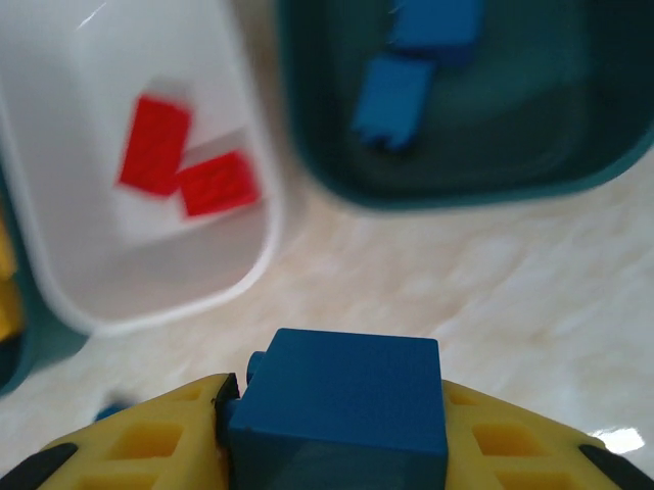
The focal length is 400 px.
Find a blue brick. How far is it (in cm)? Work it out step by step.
Pixel: (441, 30)
Edge pixels: (391, 33), (479, 33)
Apparent span = 479 - 391 = 88 px
Actual span ~ 4.4 cm
Depth = focal length * actual span / apparent span = 400 * 4.4 / 88 = 20.0 cm
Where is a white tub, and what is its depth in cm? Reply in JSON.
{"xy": [121, 264], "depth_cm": 28.9}
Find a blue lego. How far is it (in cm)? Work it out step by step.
Pixel: (339, 410)
Edge pixels: (231, 409), (444, 409)
Apparent span = 444 - 231 = 213 px
Actual span ~ 3.4 cm
Depth = focal length * actual span / apparent span = 400 * 3.4 / 213 = 6.4 cm
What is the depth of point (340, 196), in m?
0.191
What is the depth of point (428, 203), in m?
0.179
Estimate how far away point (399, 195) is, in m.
0.239
